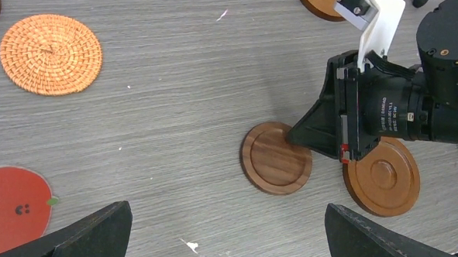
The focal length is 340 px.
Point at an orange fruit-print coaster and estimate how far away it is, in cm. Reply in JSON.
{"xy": [6, 200], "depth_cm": 31.1}
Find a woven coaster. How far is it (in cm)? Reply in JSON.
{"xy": [51, 54], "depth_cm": 35.3}
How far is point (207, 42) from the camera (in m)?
0.416
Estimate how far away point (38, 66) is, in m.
0.346
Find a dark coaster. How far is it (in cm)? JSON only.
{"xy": [277, 162], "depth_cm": 39.1}
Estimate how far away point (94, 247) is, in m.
0.109
